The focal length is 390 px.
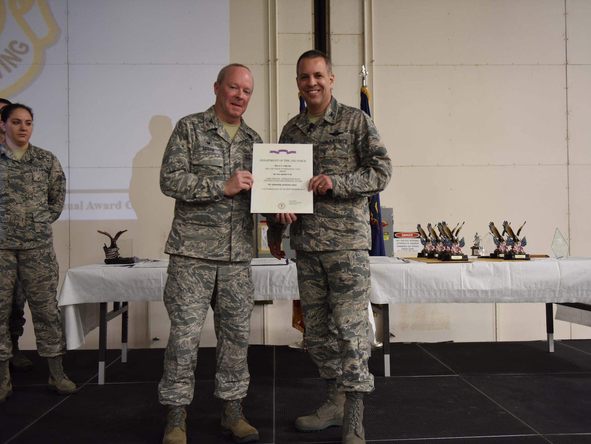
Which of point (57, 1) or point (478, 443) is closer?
point (478, 443)

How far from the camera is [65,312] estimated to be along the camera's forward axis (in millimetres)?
2611

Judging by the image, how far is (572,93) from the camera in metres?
4.00

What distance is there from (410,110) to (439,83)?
0.42 metres

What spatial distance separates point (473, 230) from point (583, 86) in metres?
1.90

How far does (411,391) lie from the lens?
2.48m

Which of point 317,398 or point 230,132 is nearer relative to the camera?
point 230,132

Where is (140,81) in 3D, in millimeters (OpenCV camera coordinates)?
(-1543, -1396, 3885)

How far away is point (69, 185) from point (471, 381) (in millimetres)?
3903

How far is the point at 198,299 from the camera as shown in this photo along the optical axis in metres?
1.81

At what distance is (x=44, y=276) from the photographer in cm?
254

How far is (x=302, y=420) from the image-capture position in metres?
1.97

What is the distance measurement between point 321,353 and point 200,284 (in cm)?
70

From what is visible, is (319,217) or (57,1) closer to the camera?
(319,217)

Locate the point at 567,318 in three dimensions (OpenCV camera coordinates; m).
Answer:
(2.48, 0.88, 3.51)

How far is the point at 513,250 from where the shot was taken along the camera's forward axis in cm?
298

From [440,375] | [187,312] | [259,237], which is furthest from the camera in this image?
[259,237]

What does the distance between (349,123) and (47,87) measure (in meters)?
3.44

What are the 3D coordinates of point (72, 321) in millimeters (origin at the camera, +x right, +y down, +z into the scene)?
(-1495, 667, 2617)

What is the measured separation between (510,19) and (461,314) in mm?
3086

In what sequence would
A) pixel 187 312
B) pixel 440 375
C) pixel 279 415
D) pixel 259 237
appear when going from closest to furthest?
pixel 187 312 < pixel 279 415 < pixel 440 375 < pixel 259 237

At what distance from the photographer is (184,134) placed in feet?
6.06

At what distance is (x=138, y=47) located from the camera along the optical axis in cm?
389
